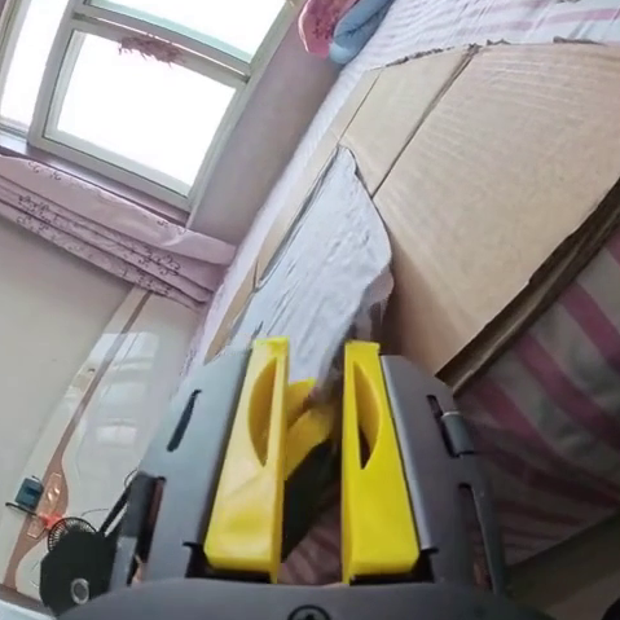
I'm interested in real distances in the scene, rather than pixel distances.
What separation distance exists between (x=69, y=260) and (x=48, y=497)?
2.050m

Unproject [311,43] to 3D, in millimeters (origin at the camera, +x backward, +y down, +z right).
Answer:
(-1764, -1503, 13)

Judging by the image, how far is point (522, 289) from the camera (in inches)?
7.63

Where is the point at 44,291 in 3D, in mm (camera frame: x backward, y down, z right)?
(-2359, -179, -2026)

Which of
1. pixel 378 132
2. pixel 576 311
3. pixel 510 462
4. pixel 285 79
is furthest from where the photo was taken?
pixel 285 79

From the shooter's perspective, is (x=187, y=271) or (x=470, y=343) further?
(x=187, y=271)

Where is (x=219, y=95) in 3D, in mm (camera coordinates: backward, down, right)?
(-2516, -1667, -684)

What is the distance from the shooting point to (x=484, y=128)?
0.293 m

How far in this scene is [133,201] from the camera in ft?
8.935

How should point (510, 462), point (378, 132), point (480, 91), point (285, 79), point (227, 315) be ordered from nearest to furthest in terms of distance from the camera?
1. point (510, 462)
2. point (480, 91)
3. point (378, 132)
4. point (227, 315)
5. point (285, 79)

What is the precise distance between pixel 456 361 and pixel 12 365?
2.553 meters

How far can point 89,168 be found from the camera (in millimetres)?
2730

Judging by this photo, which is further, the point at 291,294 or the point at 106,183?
the point at 106,183

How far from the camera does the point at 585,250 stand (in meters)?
0.175

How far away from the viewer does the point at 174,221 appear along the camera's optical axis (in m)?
2.802

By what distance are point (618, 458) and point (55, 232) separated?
3.416 m

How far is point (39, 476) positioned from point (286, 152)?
99.17 inches

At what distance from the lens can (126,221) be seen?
257.5 cm

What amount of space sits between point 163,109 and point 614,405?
3.234 metres

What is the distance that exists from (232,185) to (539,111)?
2.611 m

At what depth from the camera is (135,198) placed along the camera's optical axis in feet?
9.028

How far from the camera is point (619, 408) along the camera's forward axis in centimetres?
19.3

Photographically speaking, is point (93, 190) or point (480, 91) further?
point (93, 190)
